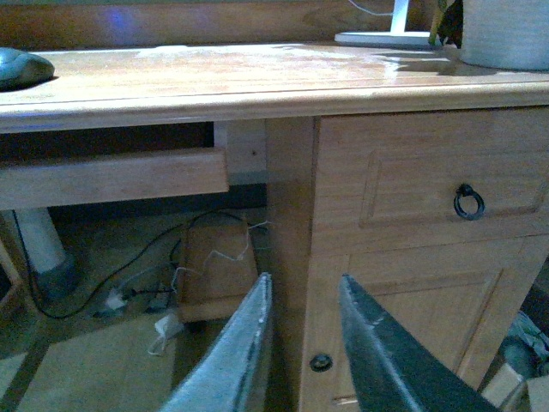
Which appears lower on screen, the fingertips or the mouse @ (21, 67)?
the fingertips
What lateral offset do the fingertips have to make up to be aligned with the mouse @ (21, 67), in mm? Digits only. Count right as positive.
-278
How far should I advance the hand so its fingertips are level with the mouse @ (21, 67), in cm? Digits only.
31
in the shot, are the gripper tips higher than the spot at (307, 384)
yes
